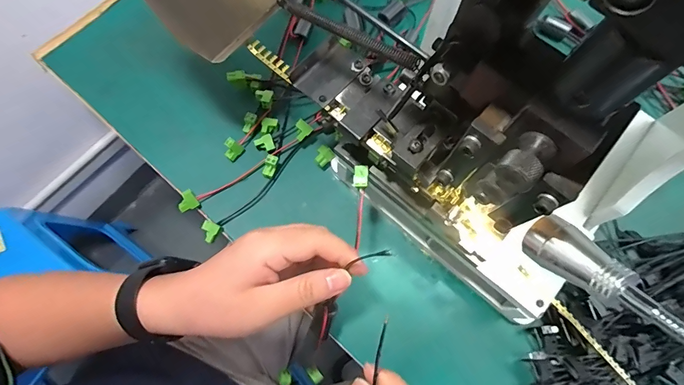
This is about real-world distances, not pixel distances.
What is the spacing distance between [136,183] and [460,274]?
1.036 meters

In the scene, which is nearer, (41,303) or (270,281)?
(270,281)

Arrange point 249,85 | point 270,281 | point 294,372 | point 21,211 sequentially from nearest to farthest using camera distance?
point 270,281 < point 249,85 < point 294,372 < point 21,211

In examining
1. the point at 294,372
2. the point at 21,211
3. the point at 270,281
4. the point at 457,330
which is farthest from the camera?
the point at 21,211

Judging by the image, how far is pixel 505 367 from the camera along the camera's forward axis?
1.092 feet

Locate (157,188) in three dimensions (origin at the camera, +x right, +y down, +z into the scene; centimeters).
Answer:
(-56.2, -1.2, 116.1)

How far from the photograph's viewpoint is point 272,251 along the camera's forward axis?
0.259 metres

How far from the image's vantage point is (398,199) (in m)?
0.297

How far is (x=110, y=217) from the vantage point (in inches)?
43.42

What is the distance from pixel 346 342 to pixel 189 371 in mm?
249

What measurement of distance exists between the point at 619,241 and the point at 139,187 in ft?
3.754

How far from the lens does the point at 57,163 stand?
84.9 cm

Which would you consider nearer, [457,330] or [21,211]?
[457,330]

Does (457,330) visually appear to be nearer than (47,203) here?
Yes

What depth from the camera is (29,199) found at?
83.4 centimetres

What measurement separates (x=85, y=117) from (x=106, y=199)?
11.25 inches

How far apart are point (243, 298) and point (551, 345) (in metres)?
0.262

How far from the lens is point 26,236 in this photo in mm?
780

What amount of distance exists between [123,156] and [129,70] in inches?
23.56

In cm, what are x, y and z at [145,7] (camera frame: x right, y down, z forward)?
(-22.4, -20.9, 43.2)

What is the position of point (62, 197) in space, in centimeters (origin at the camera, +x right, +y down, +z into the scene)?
(-66.5, 1.2, 90.7)

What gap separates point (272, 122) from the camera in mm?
382

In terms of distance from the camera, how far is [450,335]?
346 mm
